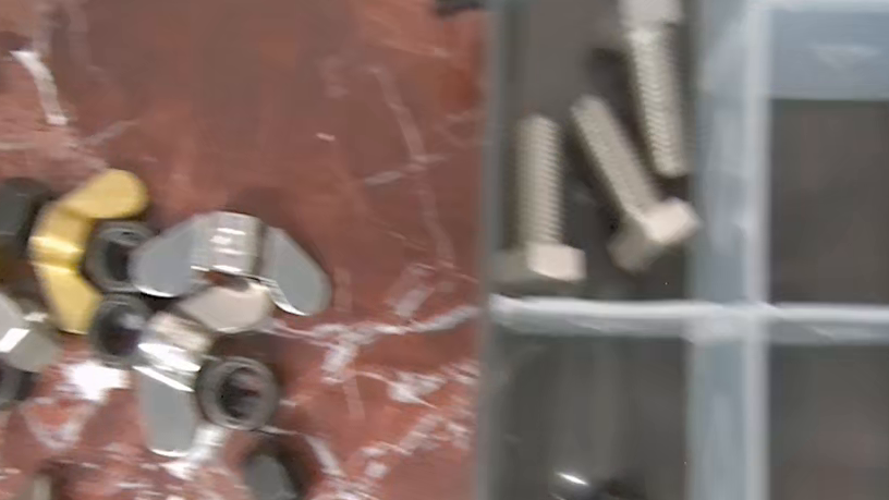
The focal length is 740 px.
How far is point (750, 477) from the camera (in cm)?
17.1
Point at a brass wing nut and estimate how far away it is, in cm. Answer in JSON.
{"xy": [108, 196], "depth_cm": 23.0}
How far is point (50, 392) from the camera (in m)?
0.233
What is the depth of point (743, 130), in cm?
18.1
